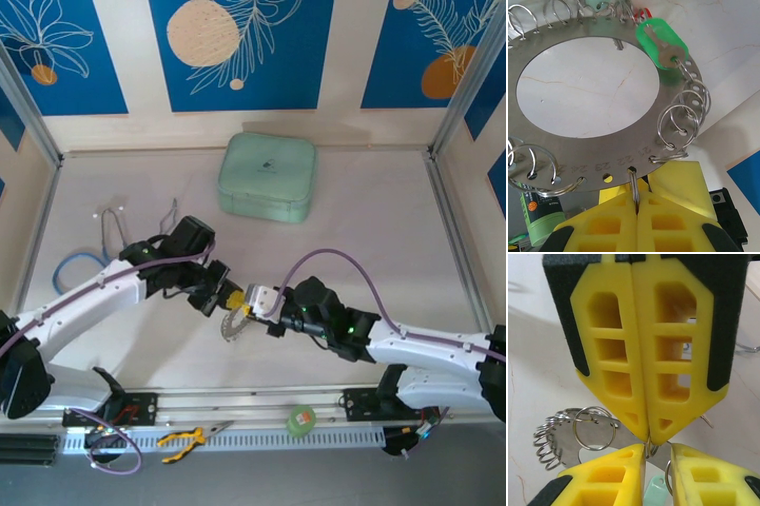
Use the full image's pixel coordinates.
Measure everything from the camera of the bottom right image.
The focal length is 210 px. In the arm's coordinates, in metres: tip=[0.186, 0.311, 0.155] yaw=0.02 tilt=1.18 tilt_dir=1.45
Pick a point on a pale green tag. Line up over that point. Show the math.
Pale green tag: pixel (656, 485)
Spot straight below the gripper: (658, 454)
Gap right in the picture: about 0.046 m
Gap up in the picture: about 0.020 m (measured parallel to the ground, though from here the point appears below the landing spot)
Picture right, in the arm's axes = (cos(yaw), sin(yaw)) = (cos(0.02), sin(0.02)) = (1.000, 0.020)
Picture up, in the arm's axes = (-sin(yaw), cos(yaw)) = (-0.020, 1.000)
Move = gap right * picture right + gap up * picture up = 0.046 * (1.000, 0.020) + 0.020 * (-0.020, 1.000) = (0.046, 0.021) m
Goal = tip + move = (0.186, 0.311) + (0.046, 0.021) = (0.232, 0.332) m
Length of the move = sqrt(0.046^2 + 0.021^2) = 0.051 m
Lined up before moving (within 0.02 m)? 0.051 >= 0.02, so no
